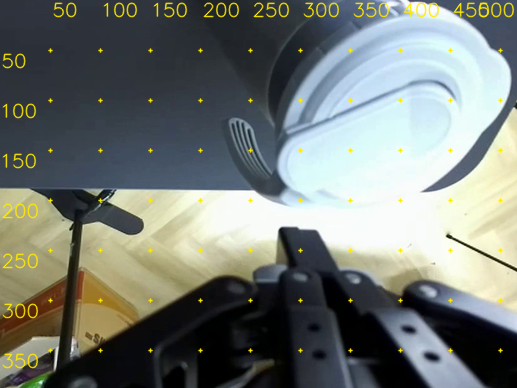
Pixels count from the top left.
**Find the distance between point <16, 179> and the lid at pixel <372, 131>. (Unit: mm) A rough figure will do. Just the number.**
373

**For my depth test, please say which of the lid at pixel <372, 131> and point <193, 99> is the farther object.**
point <193, 99>

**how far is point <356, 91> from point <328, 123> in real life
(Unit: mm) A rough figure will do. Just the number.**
14

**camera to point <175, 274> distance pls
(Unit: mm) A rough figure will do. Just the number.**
1616

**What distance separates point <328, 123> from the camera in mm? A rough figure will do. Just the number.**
164

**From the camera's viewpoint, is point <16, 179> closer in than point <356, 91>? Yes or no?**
No.

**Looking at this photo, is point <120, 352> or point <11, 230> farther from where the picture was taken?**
point <11, 230>

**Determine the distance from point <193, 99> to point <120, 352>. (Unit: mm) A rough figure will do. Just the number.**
349

